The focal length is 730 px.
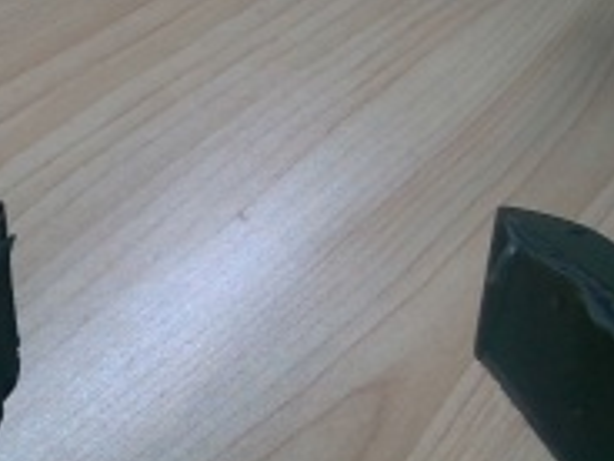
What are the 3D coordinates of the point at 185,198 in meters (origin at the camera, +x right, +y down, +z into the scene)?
(-0.032, -0.008, 0.184)

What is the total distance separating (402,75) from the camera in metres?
0.23

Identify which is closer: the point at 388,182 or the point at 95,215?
the point at 95,215

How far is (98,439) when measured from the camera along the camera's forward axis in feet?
0.47

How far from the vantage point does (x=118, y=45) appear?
8.40 inches

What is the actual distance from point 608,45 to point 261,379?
0.18m

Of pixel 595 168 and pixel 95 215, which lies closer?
pixel 95 215

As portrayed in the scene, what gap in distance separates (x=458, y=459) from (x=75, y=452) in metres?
0.08

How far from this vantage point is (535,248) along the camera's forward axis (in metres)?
0.10

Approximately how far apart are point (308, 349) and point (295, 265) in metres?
0.02

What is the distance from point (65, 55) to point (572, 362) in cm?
16.8

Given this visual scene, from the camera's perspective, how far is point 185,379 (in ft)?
0.51

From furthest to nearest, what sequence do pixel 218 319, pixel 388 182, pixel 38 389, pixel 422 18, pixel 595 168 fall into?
pixel 422 18
pixel 595 168
pixel 388 182
pixel 218 319
pixel 38 389

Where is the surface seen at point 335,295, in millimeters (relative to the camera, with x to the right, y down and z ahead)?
(6, 16, 177)

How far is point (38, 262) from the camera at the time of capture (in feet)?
0.54

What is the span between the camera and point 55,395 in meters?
0.14

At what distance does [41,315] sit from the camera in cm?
15.5

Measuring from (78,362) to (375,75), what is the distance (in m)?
0.13

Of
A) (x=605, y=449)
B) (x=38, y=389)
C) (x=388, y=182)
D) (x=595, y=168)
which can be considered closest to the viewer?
(x=605, y=449)

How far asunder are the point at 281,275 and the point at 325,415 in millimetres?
37

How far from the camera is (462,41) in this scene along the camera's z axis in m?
0.25

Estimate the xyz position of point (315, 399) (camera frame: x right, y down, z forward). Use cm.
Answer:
(0.1, 3.7, 16.0)

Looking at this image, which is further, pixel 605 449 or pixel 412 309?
pixel 412 309
